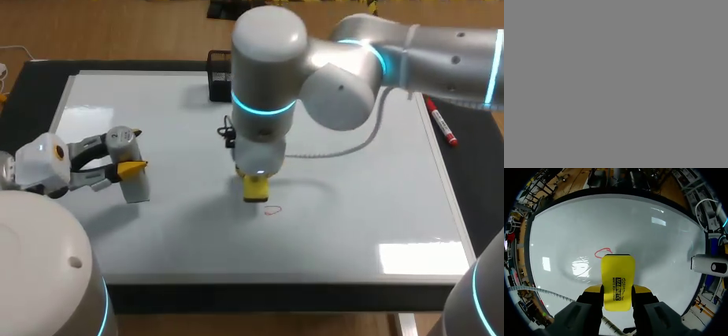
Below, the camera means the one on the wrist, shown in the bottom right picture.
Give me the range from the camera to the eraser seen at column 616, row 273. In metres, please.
0.094
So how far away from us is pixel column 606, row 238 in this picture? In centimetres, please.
15.9
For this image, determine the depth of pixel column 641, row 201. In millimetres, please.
150
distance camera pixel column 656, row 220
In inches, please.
6.1
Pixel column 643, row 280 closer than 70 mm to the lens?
no
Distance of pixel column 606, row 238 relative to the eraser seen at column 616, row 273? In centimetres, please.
9.1
